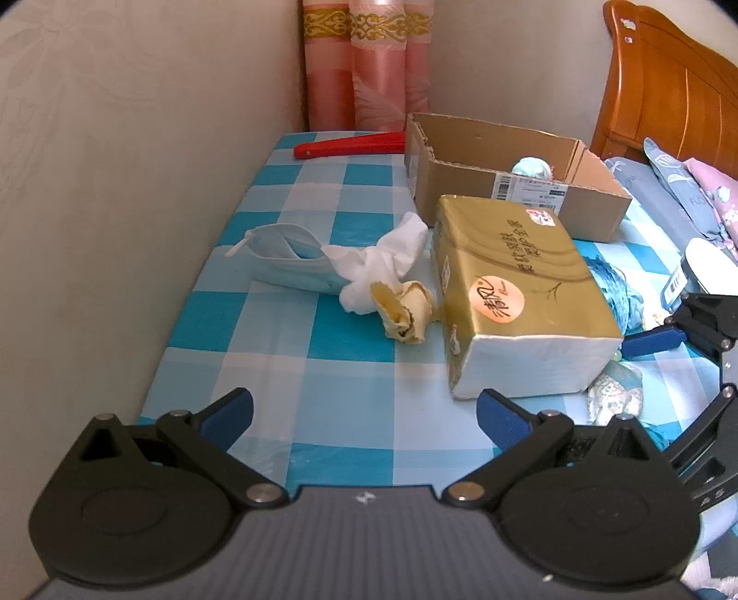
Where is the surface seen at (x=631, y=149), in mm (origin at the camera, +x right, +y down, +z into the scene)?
(896, -540, 799)

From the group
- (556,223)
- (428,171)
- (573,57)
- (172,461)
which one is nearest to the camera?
(172,461)

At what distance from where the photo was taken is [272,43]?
1.150ft

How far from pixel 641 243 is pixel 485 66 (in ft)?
2.935

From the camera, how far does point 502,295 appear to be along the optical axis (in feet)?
0.537

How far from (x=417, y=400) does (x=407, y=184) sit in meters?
0.252

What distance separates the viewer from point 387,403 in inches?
7.48

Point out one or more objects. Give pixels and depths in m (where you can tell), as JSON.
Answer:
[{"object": "gold tissue pack", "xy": [517, 296], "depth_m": 0.163}, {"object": "wooden headboard", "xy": [669, 93]}, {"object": "blue checked cloth", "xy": [323, 333], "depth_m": 0.224}, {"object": "yellowish wad", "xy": [406, 309]}, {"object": "open cardboard box", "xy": [461, 185], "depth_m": 0.262}, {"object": "blue face mask", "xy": [286, 263], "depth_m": 0.217}]

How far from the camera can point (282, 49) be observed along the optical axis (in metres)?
0.395

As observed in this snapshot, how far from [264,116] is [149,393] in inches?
14.10

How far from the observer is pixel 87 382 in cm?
13.5

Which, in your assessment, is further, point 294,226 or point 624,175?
point 624,175

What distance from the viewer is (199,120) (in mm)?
229

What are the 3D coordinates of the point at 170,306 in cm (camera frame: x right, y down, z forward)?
(-14.2, -0.3, 22.3)

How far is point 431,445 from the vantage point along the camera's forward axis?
172mm

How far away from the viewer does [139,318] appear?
187mm

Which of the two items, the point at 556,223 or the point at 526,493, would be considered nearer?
the point at 526,493

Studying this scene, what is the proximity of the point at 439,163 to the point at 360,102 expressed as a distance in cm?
35.8
